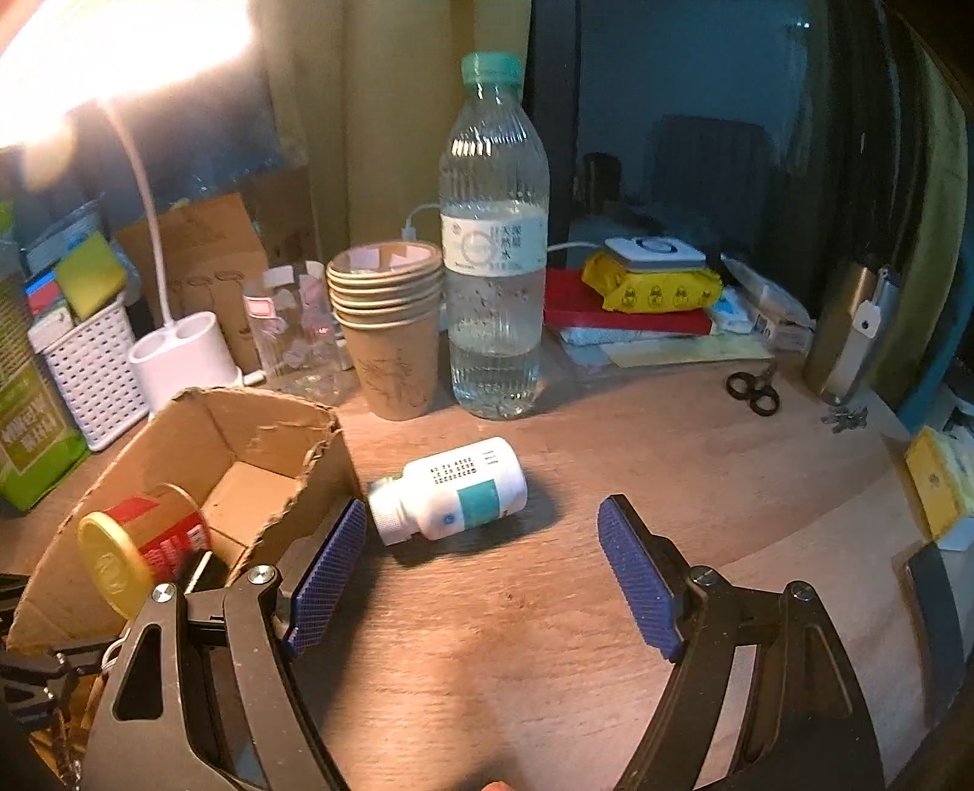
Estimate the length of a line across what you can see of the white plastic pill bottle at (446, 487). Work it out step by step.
True span ~ 4.0 cm
Endpoints: (435, 454), (461, 532)
Span in pixels = sqrt((461 - 435)**2 + (532 - 454)**2) = 82 px
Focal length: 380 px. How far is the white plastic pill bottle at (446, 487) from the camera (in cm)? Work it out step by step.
Depth = focal length * true span / span in pixels = 380 * 4.0 / 82 = 18.5 cm
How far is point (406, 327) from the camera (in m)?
0.21
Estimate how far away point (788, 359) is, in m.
0.33
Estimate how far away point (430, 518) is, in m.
0.17
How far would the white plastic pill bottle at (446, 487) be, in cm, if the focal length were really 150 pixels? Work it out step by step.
Depth = focal length * true span / span in pixels = 150 * 4.0 / 82 = 7.3 cm
